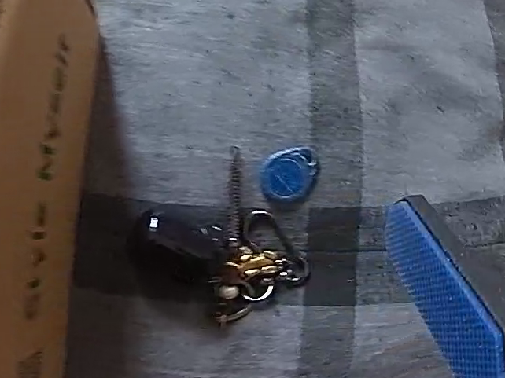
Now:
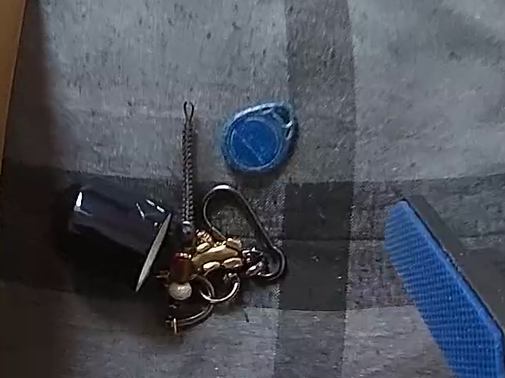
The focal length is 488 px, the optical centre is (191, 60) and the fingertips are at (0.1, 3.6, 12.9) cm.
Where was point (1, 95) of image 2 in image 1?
[81, 139]
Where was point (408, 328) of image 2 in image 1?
[405, 320]
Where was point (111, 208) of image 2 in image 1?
[175, 229]
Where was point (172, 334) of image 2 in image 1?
[220, 328]
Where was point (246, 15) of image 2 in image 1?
[278, 78]
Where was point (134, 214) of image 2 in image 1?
[196, 233]
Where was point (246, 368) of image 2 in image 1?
[277, 353]
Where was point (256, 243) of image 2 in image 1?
[286, 254]
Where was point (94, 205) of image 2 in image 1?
[162, 227]
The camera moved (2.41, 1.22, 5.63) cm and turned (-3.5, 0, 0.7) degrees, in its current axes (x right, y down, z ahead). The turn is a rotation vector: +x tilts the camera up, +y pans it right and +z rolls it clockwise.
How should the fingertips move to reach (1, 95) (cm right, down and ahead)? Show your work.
Same point in image 1: (81, 139)
Lens distortion: too large to triangulate
Depth by eye ≈ 19.8 cm
Right of the camera ≈ -8.2 cm
Down from the camera ≈ 1.5 cm
From the fingertips = (right, down, depth) − fingertips = (-8.2, 1.5, 19.8) − (0.1, 3.6, 12.9) = (-8.3, -2.1, 6.9) cm
If I closed now, would that point be between the fingertips? no
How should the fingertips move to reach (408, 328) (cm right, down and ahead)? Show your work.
Same point in image 1: (405, 320)
Lens distortion: too large to triangulate
Depth by eye ≈ 16.3 cm
Right of the camera ≈ 8.9 cm
Down from the camera ≈ 11.0 cm
From the fingertips = (right, down, depth) − fingertips = (8.9, 11.0, 16.3) − (0.1, 3.6, 12.9) = (8.8, 7.4, 3.4) cm
If I closed now, would that point be between the fingertips? no
